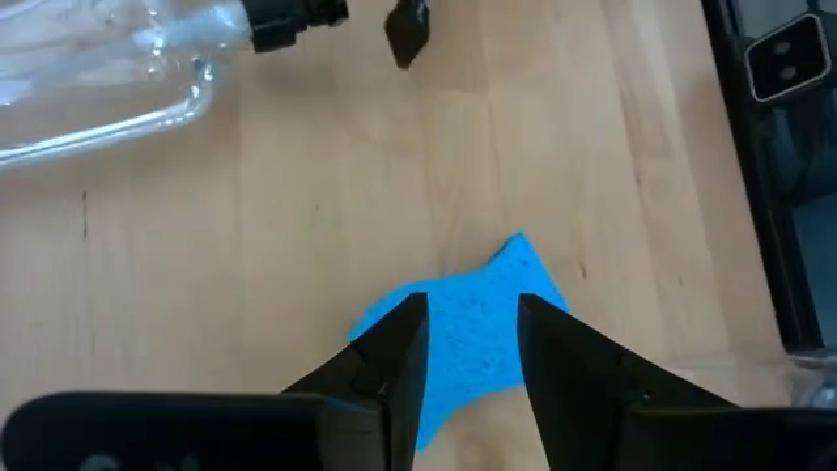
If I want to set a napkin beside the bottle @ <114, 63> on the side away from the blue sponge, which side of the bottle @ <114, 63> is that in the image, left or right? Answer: left
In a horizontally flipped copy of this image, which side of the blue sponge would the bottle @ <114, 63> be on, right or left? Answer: right
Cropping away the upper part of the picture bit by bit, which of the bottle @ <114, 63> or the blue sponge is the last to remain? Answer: the blue sponge
